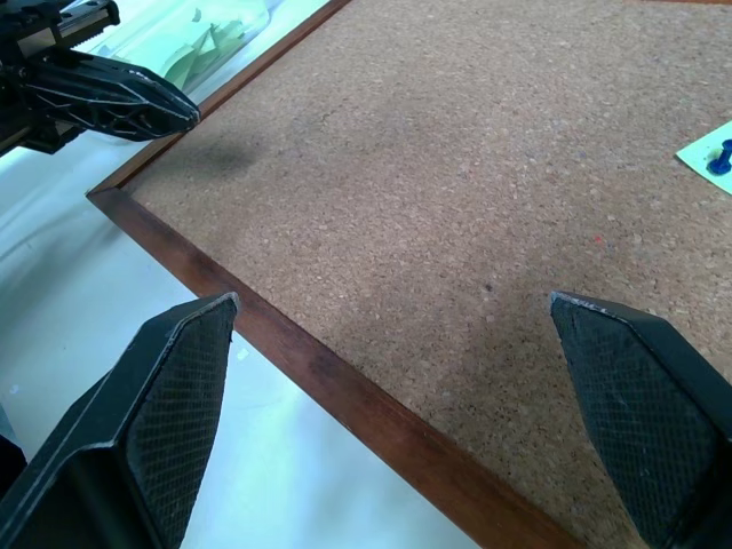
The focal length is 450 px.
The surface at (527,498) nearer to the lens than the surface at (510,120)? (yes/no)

Yes.

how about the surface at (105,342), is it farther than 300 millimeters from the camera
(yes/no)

No.

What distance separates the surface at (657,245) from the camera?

Approx. 161 millimeters.

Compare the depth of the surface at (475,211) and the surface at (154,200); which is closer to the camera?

The surface at (475,211).

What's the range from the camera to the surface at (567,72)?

Approx. 230 millimeters.

